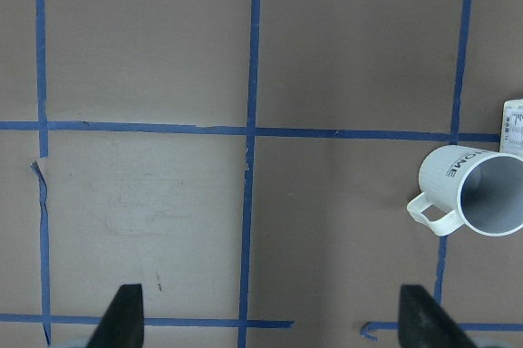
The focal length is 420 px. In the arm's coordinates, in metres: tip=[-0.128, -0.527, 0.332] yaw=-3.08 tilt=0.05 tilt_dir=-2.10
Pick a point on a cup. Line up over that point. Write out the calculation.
Cup: at (475, 184)
Spot straight below the gripper: (240, 173)
Error right in the image ≈ 0.280 m
Error up in the image ≈ -0.019 m
Image right, in the arm's axes = (cos(yaw), sin(yaw)) = (cos(-3.08), sin(-3.08)) = (-0.998, -0.062)
Image up, in the arm's axes = (-sin(yaw), cos(yaw)) = (0.062, -0.998)
Move = error right × image right + error up × image up = 0.280 × (-0.998, -0.062) + (-0.019) × (0.062, -0.998) = (-0.281, 0.002) m
Target = tip + move = (-0.128, -0.527) + (-0.281, 0.002) = (-0.409, -0.525) m
Distance to move = √((-0.281)² + 0.002²) = 0.281 m
Lined up before the move (within 0.02 m)? 0.281 ≥ 0.02, so no
